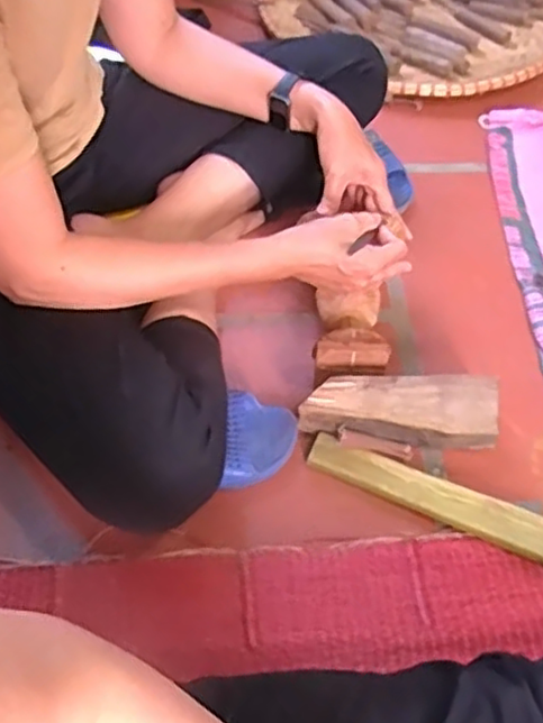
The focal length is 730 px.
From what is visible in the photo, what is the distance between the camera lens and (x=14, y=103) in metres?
0.551

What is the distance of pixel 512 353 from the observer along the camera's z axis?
0.810m

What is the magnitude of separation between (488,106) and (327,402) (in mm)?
593

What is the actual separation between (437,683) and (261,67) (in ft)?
2.073

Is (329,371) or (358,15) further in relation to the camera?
(358,15)

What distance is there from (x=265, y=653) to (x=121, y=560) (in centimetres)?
15.3

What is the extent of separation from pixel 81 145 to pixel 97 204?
64 millimetres

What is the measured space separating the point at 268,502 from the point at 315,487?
1.92 inches

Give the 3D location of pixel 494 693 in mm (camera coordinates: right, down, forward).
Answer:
(146, 218, 474)

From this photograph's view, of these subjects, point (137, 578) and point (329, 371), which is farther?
point (329, 371)

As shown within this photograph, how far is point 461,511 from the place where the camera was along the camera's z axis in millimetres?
683

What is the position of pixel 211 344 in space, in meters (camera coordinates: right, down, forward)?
(-0.056, -0.016, 0.692)

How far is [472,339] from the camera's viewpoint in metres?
0.832

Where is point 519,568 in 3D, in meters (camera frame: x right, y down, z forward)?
(0.229, 0.191, 0.666)

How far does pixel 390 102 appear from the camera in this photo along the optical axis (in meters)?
1.057

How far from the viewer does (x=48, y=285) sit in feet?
2.107

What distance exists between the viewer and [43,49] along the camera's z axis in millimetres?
651

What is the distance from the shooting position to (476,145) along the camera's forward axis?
3.316ft

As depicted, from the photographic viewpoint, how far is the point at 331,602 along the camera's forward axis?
64.7 cm

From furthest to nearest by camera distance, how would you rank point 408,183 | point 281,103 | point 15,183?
point 408,183, point 281,103, point 15,183

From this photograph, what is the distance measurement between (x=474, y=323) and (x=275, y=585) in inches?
15.23

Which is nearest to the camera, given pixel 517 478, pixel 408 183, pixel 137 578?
pixel 137 578

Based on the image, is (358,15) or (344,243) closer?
(344,243)
